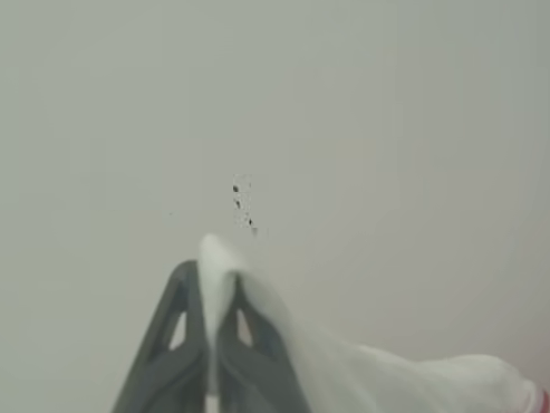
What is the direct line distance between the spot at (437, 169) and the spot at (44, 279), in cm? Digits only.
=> 26.8
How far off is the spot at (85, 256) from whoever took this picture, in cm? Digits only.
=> 34.4
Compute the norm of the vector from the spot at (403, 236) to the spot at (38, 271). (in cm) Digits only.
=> 24.7
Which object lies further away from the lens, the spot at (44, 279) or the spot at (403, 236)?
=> spot at (403, 236)
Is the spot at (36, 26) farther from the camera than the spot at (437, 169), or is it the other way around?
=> spot at (437, 169)
